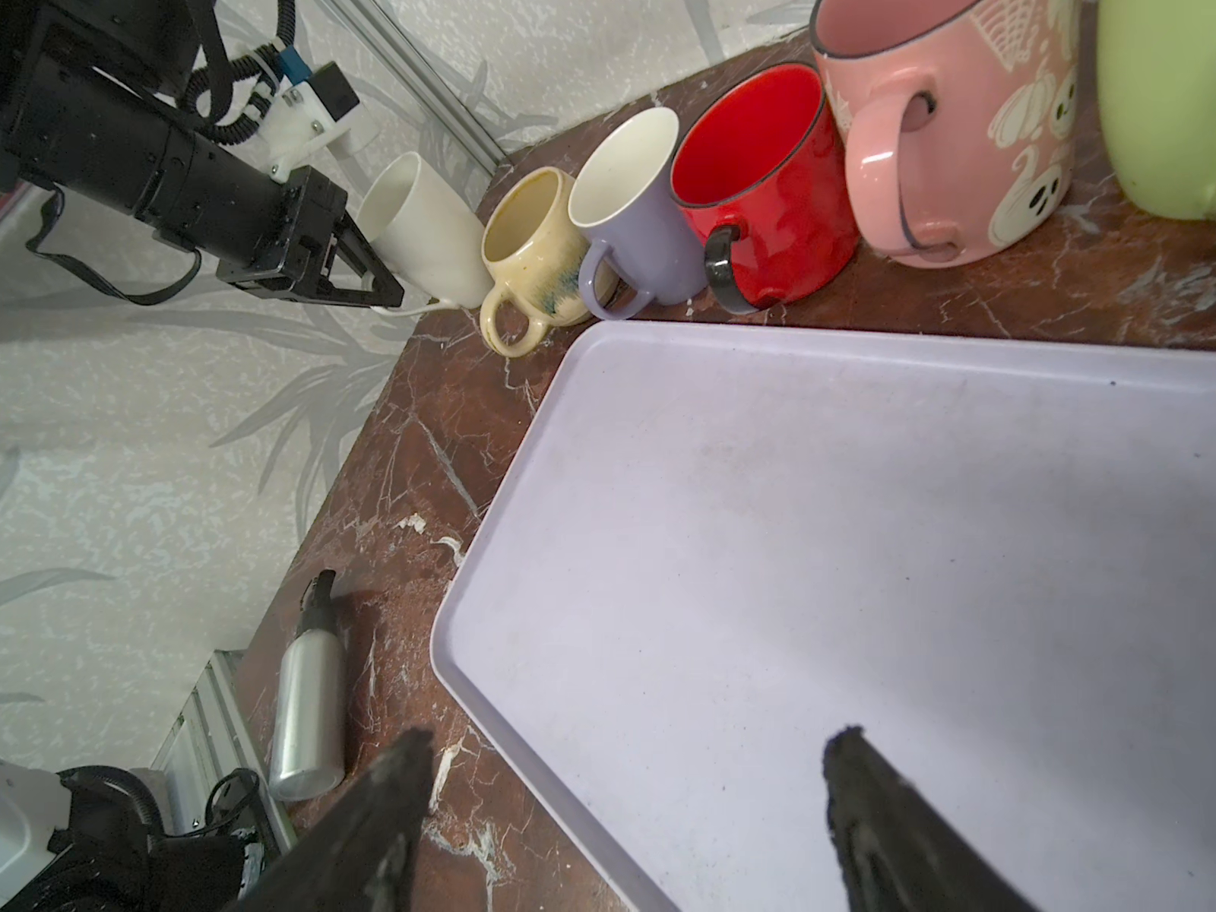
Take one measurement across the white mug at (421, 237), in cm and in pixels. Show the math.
Physical span ~ 8.2 cm
Opposite edges: (378, 254), (476, 216)
Apparent span = sqrt((476 - 378)**2 + (254 - 216)**2) = 105 px
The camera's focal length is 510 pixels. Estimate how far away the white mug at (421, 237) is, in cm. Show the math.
Distance from the camera = focal length * physical span / apparent span = 510 * 8.2 / 105 = 39.8 cm
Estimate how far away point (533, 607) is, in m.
0.34
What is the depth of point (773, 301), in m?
0.30
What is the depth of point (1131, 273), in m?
0.21
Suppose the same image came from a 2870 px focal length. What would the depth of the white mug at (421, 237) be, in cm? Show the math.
Distance from the camera = focal length * physical span / apparent span = 2870 * 8.2 / 105 = 224.1 cm
